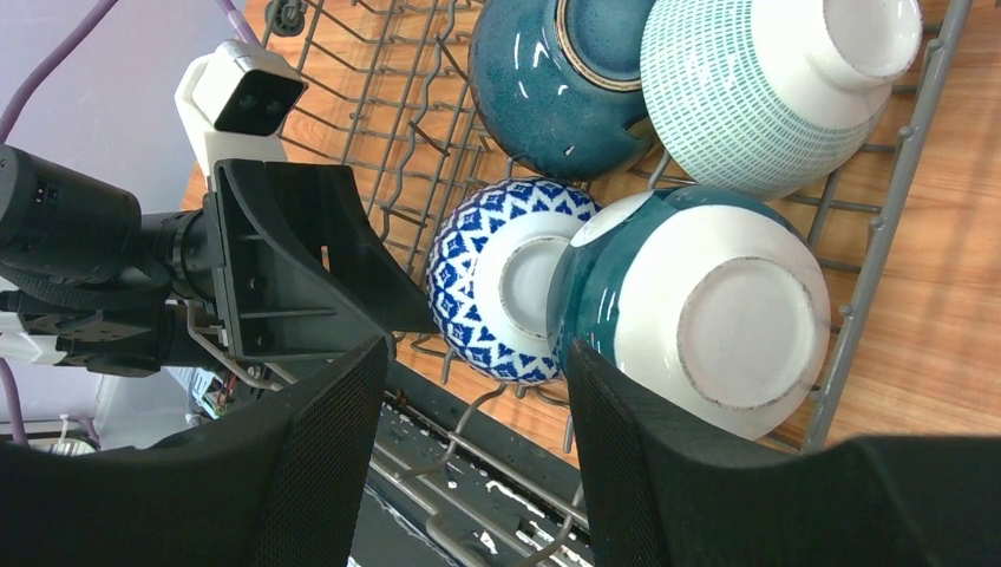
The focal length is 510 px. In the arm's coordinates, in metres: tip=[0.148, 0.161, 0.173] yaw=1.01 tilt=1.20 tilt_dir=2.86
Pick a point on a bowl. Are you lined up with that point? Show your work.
Bowl: at (505, 233)
Where the gripper would land if lowered straight down: (660, 375)
Error right in the image ≈ -0.037 m
Error up in the image ≈ 0.063 m
Image right, in the arm's axes = (cos(yaw), sin(yaw)) = (cos(1.01), sin(1.01)) = (0.532, 0.847)
Image up, in the arm's axes = (-sin(yaw), cos(yaw)) = (-0.847, 0.532)
Move = error right * image right + error up * image up = -0.037 * (0.532, 0.847) + 0.063 * (-0.847, 0.532) = (-0.073, 0.002) m
Target = tip + move = (0.148, 0.161) + (-0.073, 0.002) = (0.075, 0.163) m
Distance to move = sqrt((-0.073)^2 + 0.002^2) = 0.073 m
Lined up (within 0.02 m)? 0.073 >= 0.02, so no
